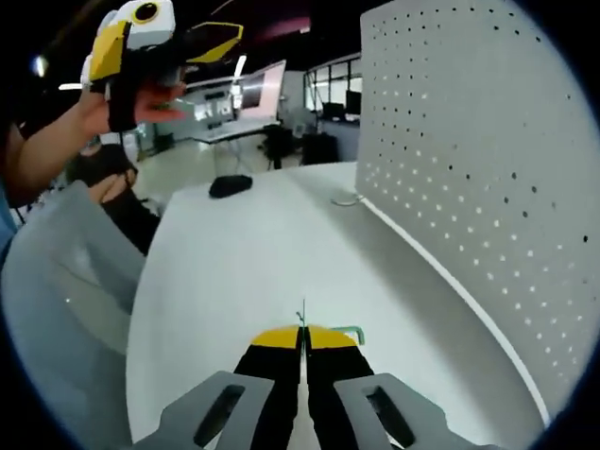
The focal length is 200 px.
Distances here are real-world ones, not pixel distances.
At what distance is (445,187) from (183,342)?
1.064ft

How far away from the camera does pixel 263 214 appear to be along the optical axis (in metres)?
0.337

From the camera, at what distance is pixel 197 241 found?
27.6 centimetres

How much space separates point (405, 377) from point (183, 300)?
0.236 m

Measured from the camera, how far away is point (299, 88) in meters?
4.236

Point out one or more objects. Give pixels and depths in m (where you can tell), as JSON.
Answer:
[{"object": "table", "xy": [242, 264], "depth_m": 0.237}, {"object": "pegboard", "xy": [488, 187]}]

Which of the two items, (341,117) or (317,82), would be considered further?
(317,82)

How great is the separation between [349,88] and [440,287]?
491.7cm

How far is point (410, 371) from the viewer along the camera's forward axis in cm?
11.8

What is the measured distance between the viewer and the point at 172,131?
403.0 cm

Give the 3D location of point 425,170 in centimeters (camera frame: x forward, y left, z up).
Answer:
(20.9, -15.7, 7.0)

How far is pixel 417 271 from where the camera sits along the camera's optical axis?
216 millimetres

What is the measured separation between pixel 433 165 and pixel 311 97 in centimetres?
560.8

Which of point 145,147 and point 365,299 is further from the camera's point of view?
point 145,147

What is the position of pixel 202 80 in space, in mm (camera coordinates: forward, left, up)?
(3812, 2577, 3845)

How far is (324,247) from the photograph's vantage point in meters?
0.262

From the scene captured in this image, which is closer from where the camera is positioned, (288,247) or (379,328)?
(379,328)

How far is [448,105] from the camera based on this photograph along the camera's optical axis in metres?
0.144
